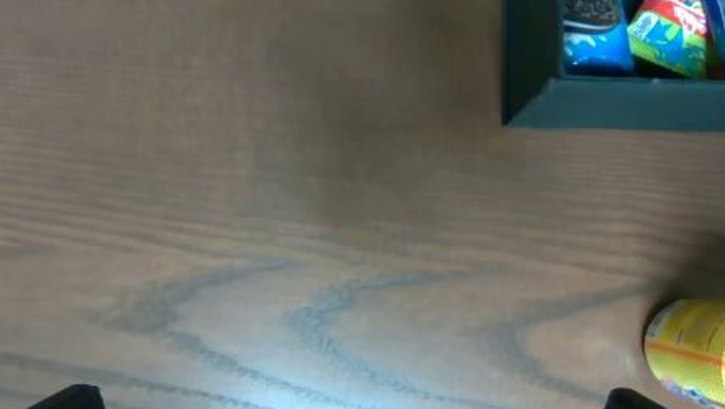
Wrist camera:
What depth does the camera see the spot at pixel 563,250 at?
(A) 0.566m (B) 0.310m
B
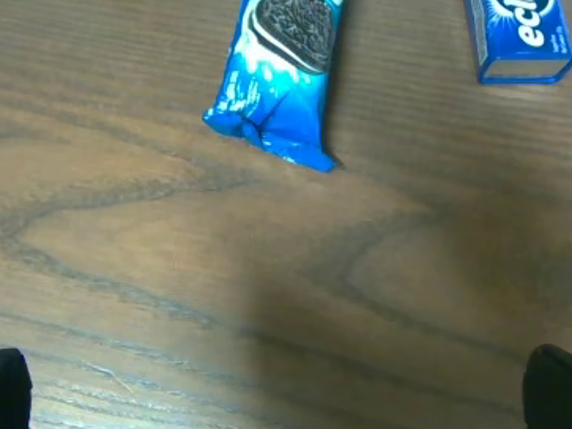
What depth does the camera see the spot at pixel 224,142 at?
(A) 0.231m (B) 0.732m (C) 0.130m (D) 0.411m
A
